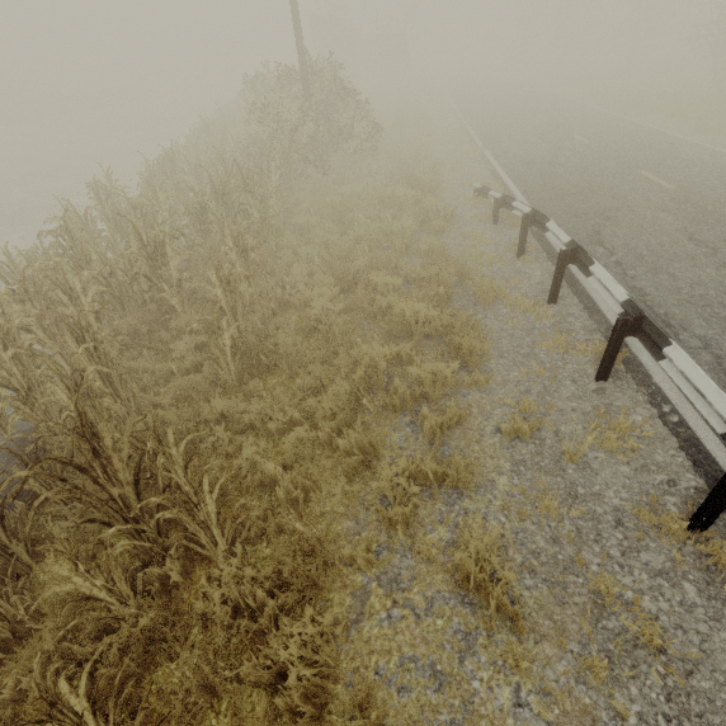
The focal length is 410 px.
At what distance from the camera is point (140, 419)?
3490 mm

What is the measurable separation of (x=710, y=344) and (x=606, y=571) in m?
3.79

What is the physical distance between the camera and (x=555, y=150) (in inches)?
568

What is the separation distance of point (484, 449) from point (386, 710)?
2526mm

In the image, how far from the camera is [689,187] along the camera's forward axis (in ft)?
33.9

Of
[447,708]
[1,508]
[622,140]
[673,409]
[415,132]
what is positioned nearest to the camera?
[447,708]

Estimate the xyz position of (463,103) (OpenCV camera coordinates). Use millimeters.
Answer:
(6750, -17494, 26962)

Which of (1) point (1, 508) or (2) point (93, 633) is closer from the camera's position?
(2) point (93, 633)

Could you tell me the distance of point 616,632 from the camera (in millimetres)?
3206

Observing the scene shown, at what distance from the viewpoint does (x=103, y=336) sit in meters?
4.45

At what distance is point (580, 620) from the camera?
10.7 feet

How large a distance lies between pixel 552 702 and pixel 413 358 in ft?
12.4

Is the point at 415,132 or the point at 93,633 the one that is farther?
the point at 415,132

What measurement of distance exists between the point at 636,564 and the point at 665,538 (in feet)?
1.38

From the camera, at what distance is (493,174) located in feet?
43.4

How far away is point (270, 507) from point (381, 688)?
1.74 metres

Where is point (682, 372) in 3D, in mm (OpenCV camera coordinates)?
(3176, 90, 4132)

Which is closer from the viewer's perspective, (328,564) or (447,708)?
(447,708)

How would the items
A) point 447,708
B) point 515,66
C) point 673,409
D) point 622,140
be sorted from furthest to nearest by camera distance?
point 515,66 → point 622,140 → point 673,409 → point 447,708

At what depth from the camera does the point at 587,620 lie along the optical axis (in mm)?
3280
